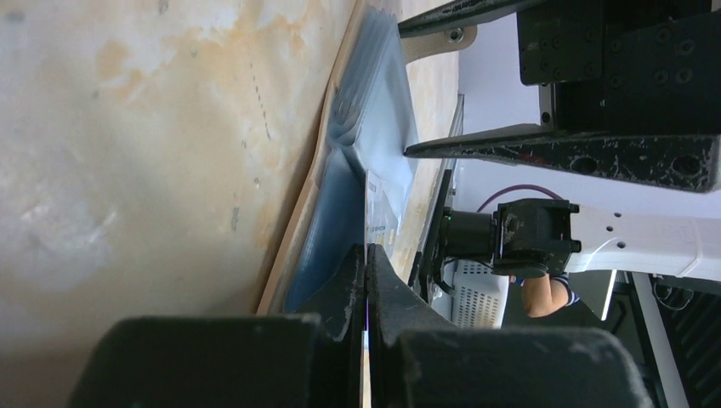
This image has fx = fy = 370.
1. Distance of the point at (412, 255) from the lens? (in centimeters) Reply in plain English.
It's about 34.8cm away.
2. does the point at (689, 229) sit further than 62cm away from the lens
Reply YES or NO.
NO
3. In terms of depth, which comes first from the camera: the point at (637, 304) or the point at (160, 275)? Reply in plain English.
The point at (160, 275), I think.
